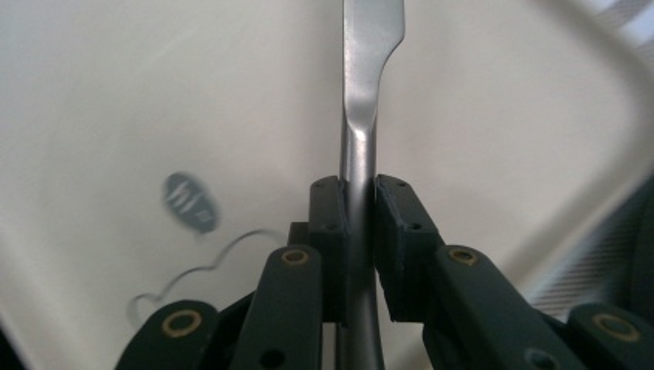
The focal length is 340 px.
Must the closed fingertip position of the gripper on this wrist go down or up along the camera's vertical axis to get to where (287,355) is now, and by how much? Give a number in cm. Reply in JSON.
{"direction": "down", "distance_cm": 1.7}

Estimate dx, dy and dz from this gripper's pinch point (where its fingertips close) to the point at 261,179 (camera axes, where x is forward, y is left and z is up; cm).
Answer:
(3.5, 3.7, 0.9)

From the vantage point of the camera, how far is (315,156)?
0.484ft

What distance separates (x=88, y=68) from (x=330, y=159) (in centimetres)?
12.7

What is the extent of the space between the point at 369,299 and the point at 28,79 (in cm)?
19.2

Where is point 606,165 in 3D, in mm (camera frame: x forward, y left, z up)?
(137, -115, 8)

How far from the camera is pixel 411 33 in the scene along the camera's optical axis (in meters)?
0.15

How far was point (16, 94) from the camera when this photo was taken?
6.39 inches

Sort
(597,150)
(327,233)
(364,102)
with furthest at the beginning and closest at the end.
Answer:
(597,150) → (364,102) → (327,233)

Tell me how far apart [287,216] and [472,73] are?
103 mm

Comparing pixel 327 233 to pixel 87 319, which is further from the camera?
pixel 87 319

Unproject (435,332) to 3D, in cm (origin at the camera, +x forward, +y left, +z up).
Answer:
(7.0, -2.3, -3.1)

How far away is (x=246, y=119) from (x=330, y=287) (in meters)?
0.10

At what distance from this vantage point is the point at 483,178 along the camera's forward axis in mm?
141

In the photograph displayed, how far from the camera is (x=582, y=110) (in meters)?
0.14

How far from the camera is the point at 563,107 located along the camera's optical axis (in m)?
0.14

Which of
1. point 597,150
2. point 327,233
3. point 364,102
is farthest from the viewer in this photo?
point 597,150

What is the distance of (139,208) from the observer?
0.15 m

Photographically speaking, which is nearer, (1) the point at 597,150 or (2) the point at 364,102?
(2) the point at 364,102

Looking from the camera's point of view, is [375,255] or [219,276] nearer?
[375,255]

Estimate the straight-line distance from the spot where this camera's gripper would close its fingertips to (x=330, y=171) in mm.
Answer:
36

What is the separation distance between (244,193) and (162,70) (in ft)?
0.24

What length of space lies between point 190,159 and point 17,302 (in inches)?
3.81

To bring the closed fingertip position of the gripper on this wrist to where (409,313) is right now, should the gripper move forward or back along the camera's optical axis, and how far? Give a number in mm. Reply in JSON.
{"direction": "back", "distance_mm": 36}

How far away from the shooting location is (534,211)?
0.14 meters

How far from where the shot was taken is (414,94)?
0.15m

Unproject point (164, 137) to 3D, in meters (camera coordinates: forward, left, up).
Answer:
(0.154, 0.075, 0.021)
